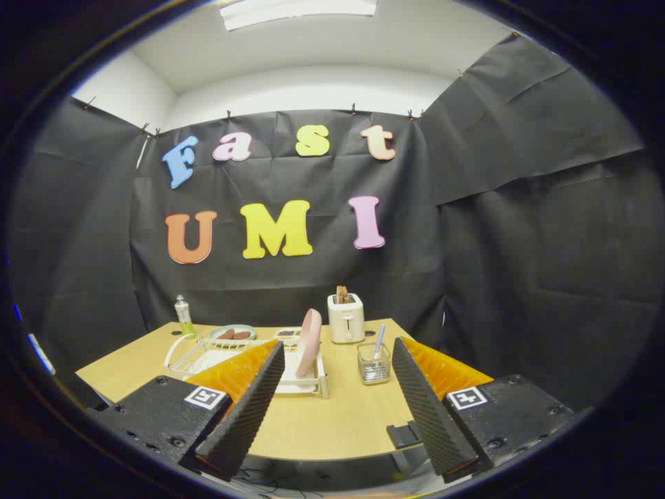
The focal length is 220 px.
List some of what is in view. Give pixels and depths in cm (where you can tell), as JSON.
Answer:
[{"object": "tabletop", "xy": [322, 423]}, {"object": "dish rack", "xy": [291, 384], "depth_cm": 38.9}, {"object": "plate", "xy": [309, 342]}, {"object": "toaster", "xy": [346, 317], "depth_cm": 73.2}, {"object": "small bottle", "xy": [184, 316], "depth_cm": 71.6}, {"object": "shallow dish", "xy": [232, 334], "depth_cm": 76.8}]

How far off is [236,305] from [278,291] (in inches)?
9.37

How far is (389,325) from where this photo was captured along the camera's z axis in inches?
33.07

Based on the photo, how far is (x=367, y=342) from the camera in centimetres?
71.1

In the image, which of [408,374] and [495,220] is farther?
[495,220]

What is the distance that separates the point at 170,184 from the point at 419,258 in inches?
58.61

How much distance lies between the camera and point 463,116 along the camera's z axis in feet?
2.52

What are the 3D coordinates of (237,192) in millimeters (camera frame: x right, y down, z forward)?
(-489, -339, 1046)

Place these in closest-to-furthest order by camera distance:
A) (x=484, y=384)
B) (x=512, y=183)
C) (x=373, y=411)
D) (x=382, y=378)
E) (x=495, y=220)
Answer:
(x=484, y=384) → (x=373, y=411) → (x=382, y=378) → (x=512, y=183) → (x=495, y=220)

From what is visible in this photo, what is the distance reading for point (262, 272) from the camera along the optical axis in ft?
3.44

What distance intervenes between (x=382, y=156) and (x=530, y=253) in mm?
961

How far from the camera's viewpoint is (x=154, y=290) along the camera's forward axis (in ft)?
3.06

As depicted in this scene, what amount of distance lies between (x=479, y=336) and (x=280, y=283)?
1004 mm

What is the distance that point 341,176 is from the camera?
1.13 meters

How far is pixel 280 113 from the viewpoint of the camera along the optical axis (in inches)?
43.03

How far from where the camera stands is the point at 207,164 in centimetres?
102.0

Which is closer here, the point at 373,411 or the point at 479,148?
the point at 373,411

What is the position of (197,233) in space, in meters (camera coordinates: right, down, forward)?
(-0.704, -0.097, 1.004)
